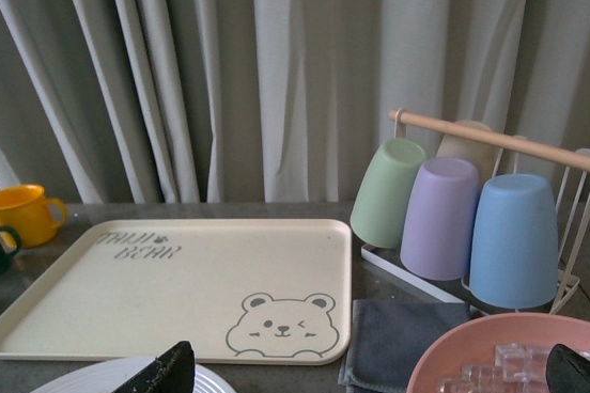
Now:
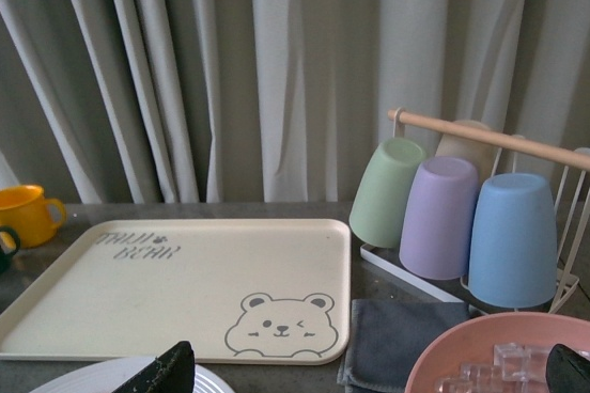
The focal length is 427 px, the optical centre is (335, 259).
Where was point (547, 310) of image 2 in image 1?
[548, 310]
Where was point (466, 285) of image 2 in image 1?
[467, 286]
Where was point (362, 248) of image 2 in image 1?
[363, 248]
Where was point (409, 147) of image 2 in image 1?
[411, 148]
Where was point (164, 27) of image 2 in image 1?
[165, 26]
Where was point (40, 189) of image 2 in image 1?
[40, 189]
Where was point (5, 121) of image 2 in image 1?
[6, 120]
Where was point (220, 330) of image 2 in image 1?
[221, 330]
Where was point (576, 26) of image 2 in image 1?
[577, 26]
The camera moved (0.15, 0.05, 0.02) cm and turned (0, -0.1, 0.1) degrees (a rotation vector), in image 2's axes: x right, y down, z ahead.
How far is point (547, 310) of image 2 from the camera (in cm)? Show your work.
Same point in image 1: (548, 310)
Lens distortion: small
Corrected for the turn = (548, 310) rotated by (0, 0.1, -0.1) degrees = (549, 310)
Shift in x = 549 - 547 = 2 px, too small to triangulate
Depth by eye: about 42.4 cm
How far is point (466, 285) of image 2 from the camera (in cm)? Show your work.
Same point in image 1: (467, 286)
Lens distortion: small
Corrected for the turn = (467, 286) rotated by (0, 0.1, -0.1) degrees = (468, 286)
Shift in x = 468 - 466 = 2 px, too small to triangulate
Depth by eye: about 42.5 cm
